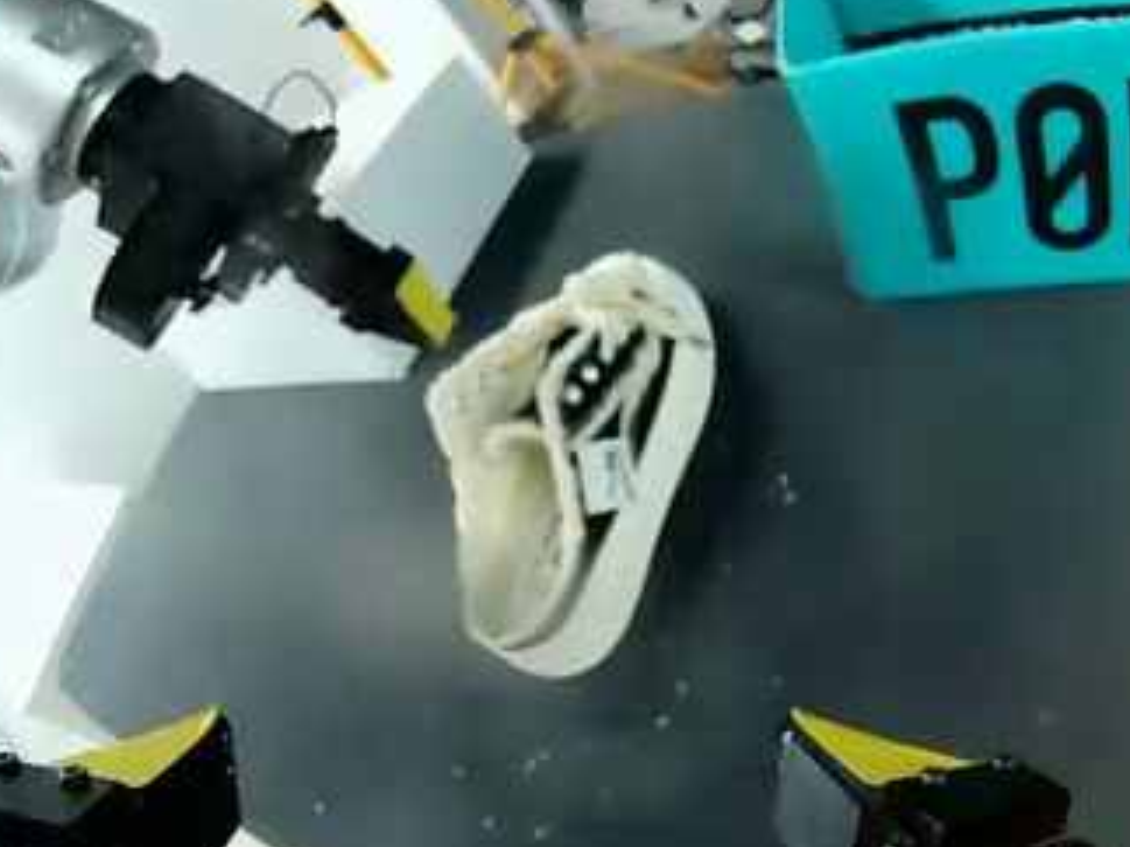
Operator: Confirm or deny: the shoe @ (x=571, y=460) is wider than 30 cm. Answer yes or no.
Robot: no
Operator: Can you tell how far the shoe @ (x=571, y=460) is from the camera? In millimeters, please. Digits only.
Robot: 350
